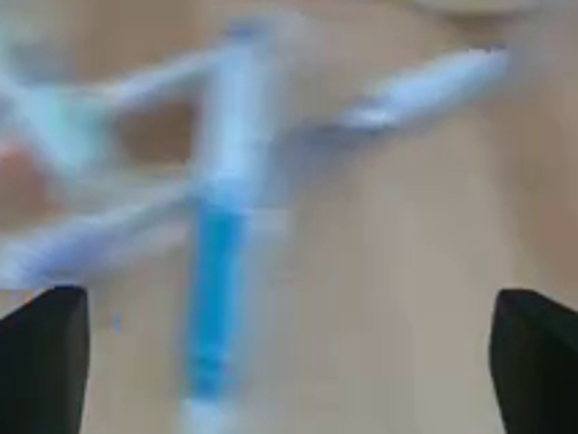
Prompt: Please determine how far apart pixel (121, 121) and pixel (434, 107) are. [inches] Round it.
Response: The distance is about 4 in.

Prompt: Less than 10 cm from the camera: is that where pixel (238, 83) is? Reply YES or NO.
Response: NO

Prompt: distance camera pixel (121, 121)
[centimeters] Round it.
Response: I'd say 27 cm.

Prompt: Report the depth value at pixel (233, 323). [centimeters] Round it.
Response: 24 cm from the camera.

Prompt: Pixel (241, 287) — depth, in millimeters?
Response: 242 mm from the camera.

